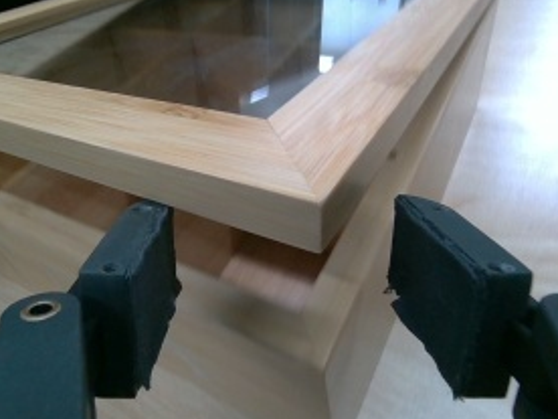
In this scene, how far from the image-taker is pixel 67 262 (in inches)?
6.51

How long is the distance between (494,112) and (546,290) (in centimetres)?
13.0

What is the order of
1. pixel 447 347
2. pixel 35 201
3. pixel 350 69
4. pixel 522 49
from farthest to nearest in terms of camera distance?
pixel 522 49, pixel 35 201, pixel 350 69, pixel 447 347

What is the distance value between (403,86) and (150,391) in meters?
0.154

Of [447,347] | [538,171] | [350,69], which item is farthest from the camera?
[538,171]

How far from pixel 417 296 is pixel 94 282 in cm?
5.9

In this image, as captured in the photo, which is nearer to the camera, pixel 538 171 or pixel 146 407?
pixel 146 407

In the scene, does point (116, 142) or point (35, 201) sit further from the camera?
point (35, 201)

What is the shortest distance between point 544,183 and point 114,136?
0.220 m

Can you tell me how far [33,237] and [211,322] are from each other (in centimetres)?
9.9

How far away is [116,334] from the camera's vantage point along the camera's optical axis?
6.9 centimetres

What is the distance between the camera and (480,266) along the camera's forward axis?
0.070m

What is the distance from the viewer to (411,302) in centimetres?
8.9

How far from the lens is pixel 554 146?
25.1cm

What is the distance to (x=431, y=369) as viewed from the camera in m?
0.175

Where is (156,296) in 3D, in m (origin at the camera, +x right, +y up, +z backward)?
(-0.022, -0.016, -0.079)

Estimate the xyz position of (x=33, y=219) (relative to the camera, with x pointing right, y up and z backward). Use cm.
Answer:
(-9.8, -0.4, -16.8)

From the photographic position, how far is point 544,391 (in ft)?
0.220

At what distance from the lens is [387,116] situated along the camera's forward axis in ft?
0.329

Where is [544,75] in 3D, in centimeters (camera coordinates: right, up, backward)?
(17.5, 8.8, -29.9)

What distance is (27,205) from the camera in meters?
0.171

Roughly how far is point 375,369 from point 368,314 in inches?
2.53

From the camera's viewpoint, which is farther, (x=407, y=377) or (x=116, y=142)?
(x=407, y=377)
